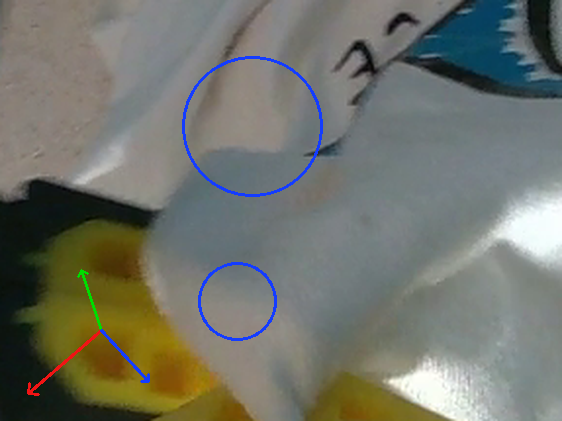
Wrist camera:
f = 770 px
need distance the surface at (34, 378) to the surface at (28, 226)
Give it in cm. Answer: approx. 3 cm
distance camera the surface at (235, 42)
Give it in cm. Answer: approx. 37 cm
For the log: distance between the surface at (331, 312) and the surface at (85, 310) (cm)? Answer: approx. 5 cm
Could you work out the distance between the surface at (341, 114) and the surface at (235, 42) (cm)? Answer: approx. 7 cm
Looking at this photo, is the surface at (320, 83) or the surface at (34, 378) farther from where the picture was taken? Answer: the surface at (320, 83)
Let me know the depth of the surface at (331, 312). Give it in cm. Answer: approx. 9 cm
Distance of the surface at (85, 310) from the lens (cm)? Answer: approx. 13 cm
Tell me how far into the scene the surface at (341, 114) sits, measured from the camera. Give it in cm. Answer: approx. 35 cm
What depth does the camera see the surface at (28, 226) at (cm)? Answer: approx. 14 cm
